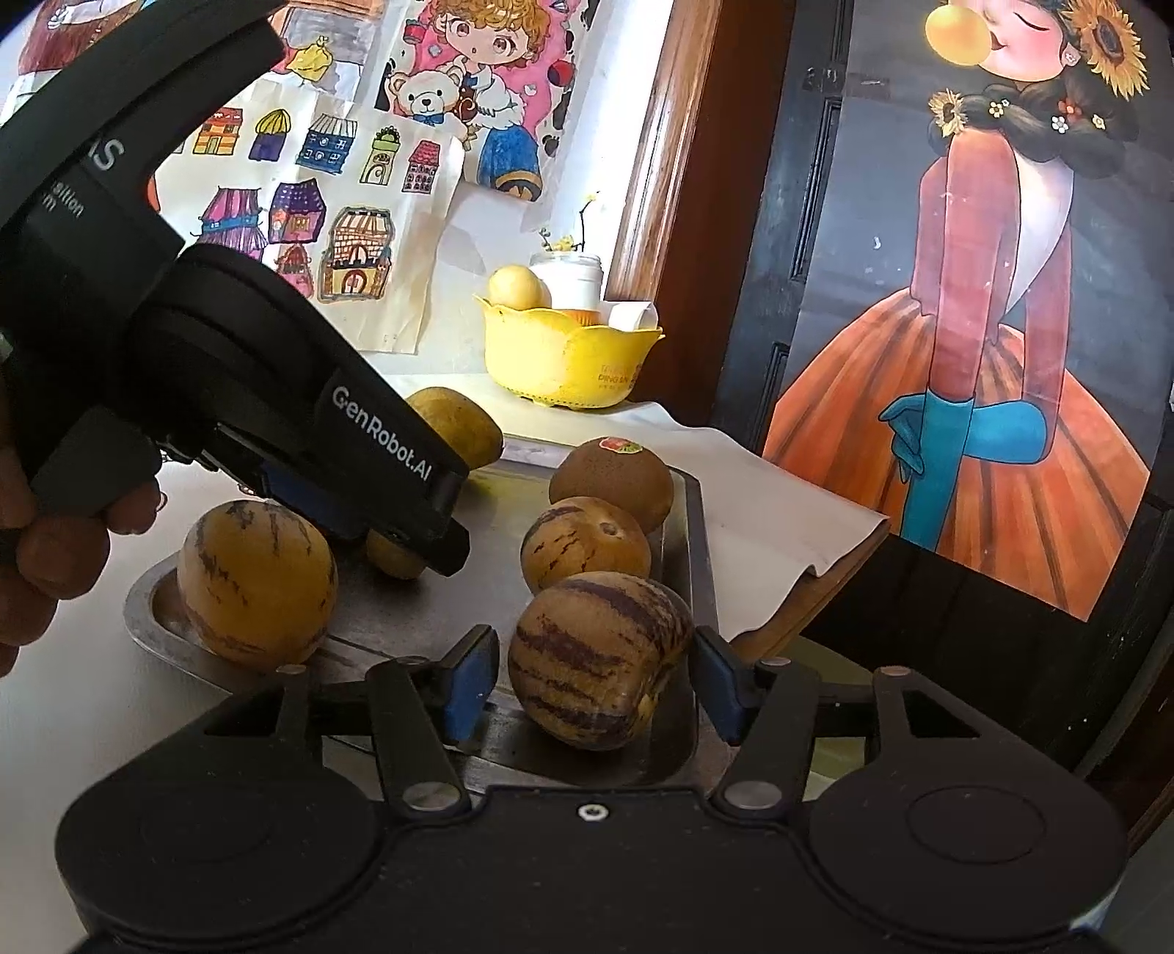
Prompt: If you cut the picture in two and binned the half with the poster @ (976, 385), which half, left or right, did you bin?
A) right
B) left
Response: A

Prompt: If a cloth is pulled across the picture starting from the right edge, which gets covered first: the small yellow fruit @ (515, 286) or the poster?
A) the small yellow fruit
B) the poster
Response: B

